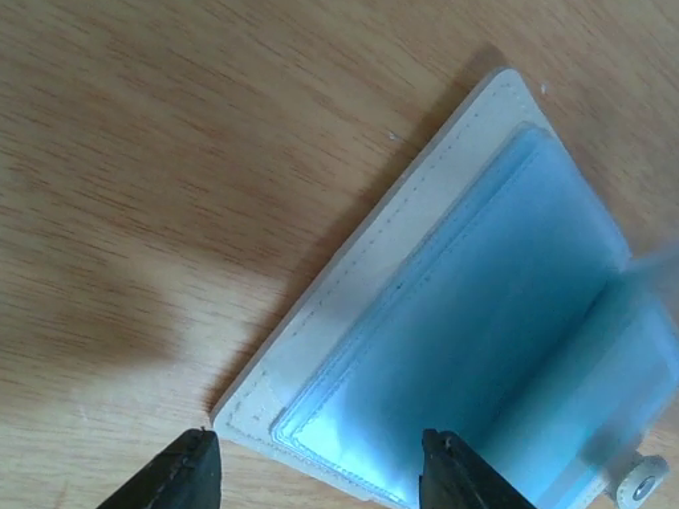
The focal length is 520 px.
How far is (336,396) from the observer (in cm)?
12.6

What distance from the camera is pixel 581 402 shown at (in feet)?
0.49

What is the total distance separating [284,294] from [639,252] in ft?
0.39

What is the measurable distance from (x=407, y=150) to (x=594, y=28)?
0.06 metres

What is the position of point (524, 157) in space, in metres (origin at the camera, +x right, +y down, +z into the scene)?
(0.045, -0.024, 0.129)

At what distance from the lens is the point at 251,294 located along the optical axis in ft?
0.37

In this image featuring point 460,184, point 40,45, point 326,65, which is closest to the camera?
point 40,45

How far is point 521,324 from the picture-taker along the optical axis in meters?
0.14

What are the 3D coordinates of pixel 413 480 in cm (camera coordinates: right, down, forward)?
(2.0, 6.3, 14.2)

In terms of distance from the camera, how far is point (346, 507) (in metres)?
0.15

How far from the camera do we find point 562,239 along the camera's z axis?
5.55 inches

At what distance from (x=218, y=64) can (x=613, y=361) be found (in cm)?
13.3

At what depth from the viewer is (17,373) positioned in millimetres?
97

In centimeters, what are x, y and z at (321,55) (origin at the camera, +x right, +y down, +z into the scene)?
(-0.4, -3.9, 10.4)

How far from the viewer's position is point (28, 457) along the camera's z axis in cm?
10.3

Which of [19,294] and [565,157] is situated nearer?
[19,294]

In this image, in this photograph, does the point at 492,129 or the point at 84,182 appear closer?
the point at 84,182

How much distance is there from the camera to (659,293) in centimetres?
18.0

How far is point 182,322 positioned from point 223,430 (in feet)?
0.10

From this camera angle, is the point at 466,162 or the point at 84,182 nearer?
the point at 84,182

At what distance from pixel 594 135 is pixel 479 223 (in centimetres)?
4.5

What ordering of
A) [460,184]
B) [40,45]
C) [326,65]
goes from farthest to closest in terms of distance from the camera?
[460,184]
[326,65]
[40,45]

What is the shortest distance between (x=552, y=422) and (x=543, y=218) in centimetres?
5.8
